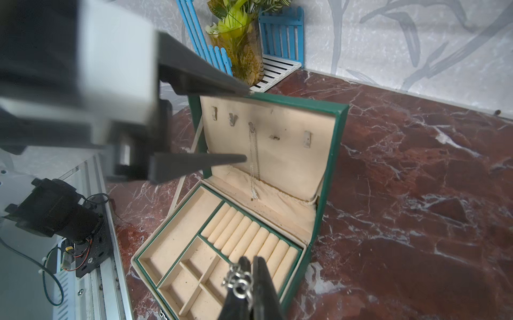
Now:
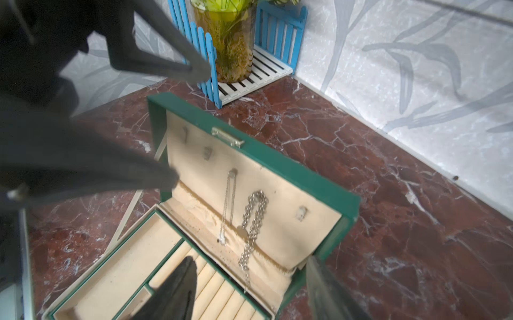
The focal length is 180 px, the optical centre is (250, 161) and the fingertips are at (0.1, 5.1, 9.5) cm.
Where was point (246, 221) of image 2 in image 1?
[270, 168]
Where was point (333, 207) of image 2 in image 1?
[327, 113]
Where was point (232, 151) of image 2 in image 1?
[249, 106]
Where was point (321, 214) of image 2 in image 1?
[323, 129]
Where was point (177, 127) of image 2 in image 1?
[208, 108]
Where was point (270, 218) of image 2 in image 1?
[287, 157]
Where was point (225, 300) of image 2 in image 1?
[263, 240]
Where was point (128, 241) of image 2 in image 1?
[182, 208]
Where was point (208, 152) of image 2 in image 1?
[233, 117]
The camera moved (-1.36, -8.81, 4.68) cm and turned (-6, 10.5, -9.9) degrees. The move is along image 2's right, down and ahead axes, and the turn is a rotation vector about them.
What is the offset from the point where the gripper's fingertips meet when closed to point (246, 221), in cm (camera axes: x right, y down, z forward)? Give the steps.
Same point in image 1: (270, 168)
Lens distortion: small
Corrected for the turn = (270, 168) rotated by (6, -10.5, 9.9) degrees = (237, 150)
Parallax in y = 150 − 221 = -71 px
Pixels from centre = 150 − 161 = -11 px
Depth = (focal length × move down − pixels from centre × move ahead) / parallax = (180 × (-8.81) − (-11) × 4.68) / (-71) = (-1585.8 − (-51.48)) / (-71) = -1534.32 / (-71) = 21.6 cm
Right of the camera ≈ -0.4 cm
Down from the camera ≈ 6.7 cm
From the fingertips = (right, down, depth) − fingertips = (-0.4, 6.7, 21.6) − (0.1, 5.1, 9.5) = (-0.5, 1.6, 12.1) cm
Between the fingers? no
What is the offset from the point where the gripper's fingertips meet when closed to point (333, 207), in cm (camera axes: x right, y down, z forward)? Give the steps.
Same point in image 1: (327, 113)
Lens distortion: small
Corrected for the turn = (327, 113) rotated by (6, -10.5, 9.9) degrees = (300, 107)
Parallax in y = 107 − 207 = -100 px
Pixels from centre = 107 − 161 = -54 px
Depth = (focal length × move down − pixels from centre × move ahead) / parallax = (180 × (-8.81) − (-54) × 4.68) / (-100) = (-1585.8 − (-252.72)) / (-100) = -1333.08 / (-100) = 13.3 cm
Right of the camera ≈ 6.2 cm
Down from the camera ≈ 3.2 cm
From the fingertips = (right, down, depth) − fingertips = (6.2, 3.2, 13.3) − (0.1, 5.1, 9.5) = (6.1, -1.9, 3.8) cm
Between the fingers? no
